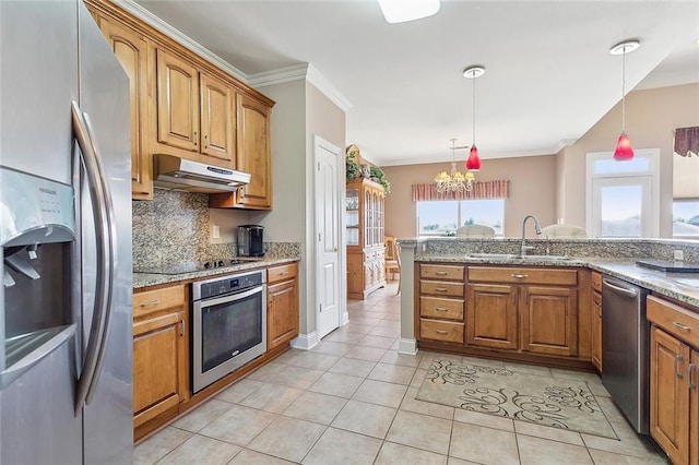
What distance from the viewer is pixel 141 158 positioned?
2.21 metres

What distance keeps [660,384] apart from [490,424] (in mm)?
865

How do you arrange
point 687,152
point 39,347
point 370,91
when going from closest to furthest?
point 39,347, point 370,91, point 687,152

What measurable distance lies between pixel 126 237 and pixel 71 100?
0.47 meters

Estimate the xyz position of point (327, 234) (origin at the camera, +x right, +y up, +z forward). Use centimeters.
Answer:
(-24, -2, 375)

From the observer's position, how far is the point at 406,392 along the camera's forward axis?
2.45 m

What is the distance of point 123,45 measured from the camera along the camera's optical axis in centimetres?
212

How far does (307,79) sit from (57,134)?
2.89 meters

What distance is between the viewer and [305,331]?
3340mm

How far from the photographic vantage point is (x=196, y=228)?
3018 millimetres

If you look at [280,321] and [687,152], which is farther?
[687,152]

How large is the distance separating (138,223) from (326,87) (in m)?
2.33

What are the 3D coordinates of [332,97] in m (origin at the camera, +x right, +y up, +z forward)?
(-0.19, 1.54, 3.93)

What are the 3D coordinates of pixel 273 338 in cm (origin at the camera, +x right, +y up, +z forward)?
(-66, -93, 299)

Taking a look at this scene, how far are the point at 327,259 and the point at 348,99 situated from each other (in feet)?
6.55

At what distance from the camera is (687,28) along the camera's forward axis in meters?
2.80

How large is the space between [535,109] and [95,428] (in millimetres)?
5433

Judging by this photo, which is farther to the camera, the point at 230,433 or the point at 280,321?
the point at 280,321

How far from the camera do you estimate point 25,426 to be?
68 cm

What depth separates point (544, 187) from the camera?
7.14 metres

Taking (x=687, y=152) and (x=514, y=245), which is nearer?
(x=514, y=245)

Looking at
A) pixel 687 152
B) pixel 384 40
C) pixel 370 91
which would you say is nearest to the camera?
pixel 384 40

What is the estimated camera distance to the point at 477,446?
1828 millimetres
